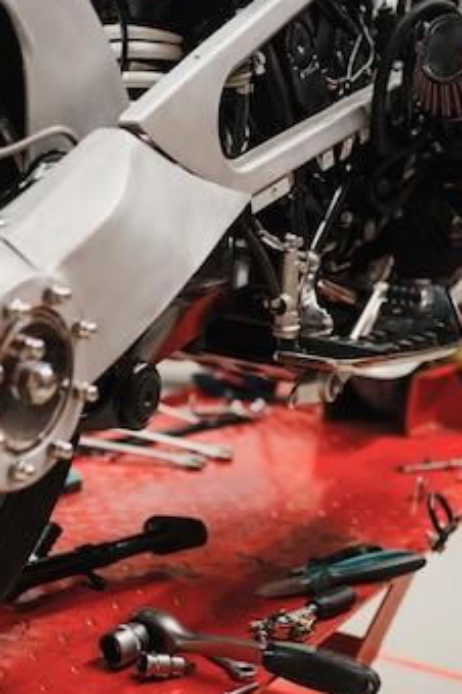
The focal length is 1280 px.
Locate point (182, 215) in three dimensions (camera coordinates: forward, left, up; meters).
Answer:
(1.38, 0.05, 0.14)

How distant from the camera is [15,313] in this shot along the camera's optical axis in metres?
1.11

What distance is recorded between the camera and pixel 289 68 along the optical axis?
5.84 feet

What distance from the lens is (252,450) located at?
2.57 metres

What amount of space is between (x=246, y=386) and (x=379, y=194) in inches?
44.5

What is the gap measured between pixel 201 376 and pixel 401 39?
4.41 ft

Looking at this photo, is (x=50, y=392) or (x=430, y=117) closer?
(x=50, y=392)

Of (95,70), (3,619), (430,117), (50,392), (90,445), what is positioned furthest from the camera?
(90,445)

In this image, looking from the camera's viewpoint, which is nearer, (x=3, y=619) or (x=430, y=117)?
(x=3, y=619)

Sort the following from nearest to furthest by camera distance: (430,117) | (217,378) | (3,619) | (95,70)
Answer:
(95,70), (3,619), (430,117), (217,378)

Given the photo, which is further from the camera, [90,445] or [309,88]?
[90,445]

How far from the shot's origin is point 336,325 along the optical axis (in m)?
2.10

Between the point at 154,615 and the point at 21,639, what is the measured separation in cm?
17

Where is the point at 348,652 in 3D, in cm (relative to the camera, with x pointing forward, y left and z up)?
(197, -18, -47)

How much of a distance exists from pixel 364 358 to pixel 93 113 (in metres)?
0.57

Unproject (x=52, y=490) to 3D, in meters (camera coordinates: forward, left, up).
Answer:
(1.43, 0.20, -0.16)

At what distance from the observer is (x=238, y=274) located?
175 cm

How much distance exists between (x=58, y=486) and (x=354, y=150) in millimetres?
802

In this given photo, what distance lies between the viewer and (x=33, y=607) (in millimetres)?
1686

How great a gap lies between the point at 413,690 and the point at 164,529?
1.15m

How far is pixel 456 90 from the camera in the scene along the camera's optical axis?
1936 millimetres

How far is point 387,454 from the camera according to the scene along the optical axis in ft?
8.52

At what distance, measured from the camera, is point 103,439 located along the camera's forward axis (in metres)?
2.54
